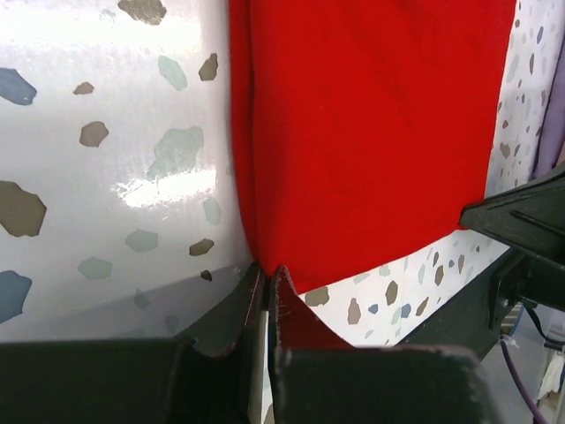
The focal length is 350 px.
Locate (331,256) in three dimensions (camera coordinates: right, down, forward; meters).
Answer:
(0.022, 0.021, 0.175)

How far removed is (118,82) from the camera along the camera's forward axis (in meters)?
0.100

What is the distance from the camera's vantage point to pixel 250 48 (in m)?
0.123

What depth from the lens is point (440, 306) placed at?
0.298m

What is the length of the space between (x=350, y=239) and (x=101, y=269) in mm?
119

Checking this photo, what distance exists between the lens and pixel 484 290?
1.193 feet

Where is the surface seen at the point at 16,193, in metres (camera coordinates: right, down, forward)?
(-0.072, -0.006, 0.091)

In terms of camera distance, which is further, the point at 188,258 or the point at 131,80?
the point at 188,258

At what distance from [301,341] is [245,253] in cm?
7.6

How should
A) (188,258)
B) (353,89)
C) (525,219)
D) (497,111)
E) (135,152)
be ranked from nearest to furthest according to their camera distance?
(135,152)
(188,258)
(353,89)
(525,219)
(497,111)

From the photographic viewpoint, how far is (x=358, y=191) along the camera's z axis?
17.9 cm

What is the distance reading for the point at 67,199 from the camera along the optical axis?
0.323 ft

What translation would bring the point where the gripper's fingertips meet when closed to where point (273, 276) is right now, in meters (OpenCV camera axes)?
(0.003, -0.001, -0.020)

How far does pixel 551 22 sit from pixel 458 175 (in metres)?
0.209

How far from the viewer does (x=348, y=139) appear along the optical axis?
166mm

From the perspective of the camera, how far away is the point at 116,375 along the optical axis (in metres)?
0.031

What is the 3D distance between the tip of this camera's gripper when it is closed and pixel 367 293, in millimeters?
93

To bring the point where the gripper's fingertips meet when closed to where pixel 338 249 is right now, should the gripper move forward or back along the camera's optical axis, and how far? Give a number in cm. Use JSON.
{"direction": "forward", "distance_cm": 3.0}

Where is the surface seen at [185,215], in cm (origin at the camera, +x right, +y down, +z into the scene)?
(-3.7, 0.0, 12.4)

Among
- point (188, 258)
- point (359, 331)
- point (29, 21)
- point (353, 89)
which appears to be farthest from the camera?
point (359, 331)

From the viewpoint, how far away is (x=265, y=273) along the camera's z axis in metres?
0.135

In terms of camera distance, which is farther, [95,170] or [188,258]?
[188,258]

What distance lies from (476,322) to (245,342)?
36.6 centimetres

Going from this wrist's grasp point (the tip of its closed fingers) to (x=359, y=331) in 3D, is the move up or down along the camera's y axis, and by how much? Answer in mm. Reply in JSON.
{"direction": "down", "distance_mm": 50}

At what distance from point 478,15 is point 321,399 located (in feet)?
0.883

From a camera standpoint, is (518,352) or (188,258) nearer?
(188,258)
